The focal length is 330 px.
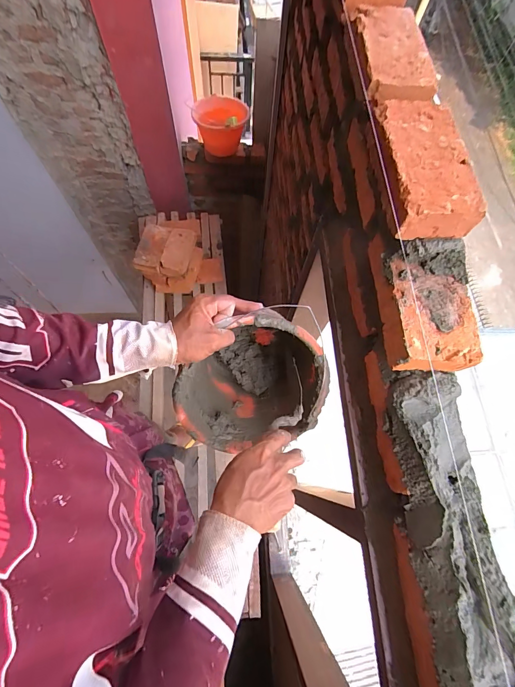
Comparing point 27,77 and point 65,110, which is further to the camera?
point 65,110

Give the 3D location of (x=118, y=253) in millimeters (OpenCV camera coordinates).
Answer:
(-1028, -665, 2470)

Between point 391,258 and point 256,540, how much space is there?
37.4cm

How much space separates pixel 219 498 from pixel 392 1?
78.1cm

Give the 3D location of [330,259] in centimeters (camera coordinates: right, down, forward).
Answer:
(14.0, -16.0, 63.7)

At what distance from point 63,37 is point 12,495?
1.665m

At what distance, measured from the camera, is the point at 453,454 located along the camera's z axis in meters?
0.408

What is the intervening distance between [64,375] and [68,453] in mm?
170

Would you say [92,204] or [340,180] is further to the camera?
[92,204]

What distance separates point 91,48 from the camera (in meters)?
1.236

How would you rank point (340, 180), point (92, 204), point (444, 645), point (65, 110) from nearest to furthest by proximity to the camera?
point (444, 645), point (340, 180), point (65, 110), point (92, 204)

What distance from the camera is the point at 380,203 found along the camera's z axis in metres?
0.445

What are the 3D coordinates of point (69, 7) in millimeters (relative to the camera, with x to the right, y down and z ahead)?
(-635, -1136, 1129)

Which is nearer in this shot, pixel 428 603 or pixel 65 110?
pixel 428 603

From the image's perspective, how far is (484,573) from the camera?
37.2cm

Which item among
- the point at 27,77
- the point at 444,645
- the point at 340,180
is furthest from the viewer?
the point at 27,77

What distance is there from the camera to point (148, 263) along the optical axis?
138.7 centimetres

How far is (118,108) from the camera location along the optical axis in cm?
144.3

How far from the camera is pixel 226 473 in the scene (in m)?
0.376

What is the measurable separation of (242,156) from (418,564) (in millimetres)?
1832

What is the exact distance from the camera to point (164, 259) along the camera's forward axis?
54.62 inches

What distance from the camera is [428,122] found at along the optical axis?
0.428 m

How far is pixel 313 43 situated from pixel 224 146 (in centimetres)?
98.6
